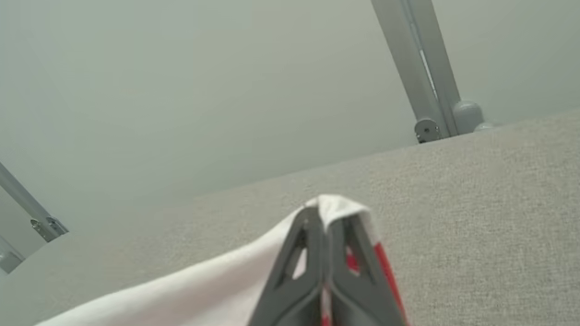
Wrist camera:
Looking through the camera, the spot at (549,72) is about 55.2 cm away.
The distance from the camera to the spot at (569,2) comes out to 49.7 cm.
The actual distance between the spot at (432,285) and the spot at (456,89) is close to 42.8 cm.
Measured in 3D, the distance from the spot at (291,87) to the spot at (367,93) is 11.3 cm.
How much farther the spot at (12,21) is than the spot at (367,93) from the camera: 10.2 cm.
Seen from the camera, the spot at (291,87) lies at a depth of 67.8 cm.
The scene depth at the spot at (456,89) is 60.9 cm.
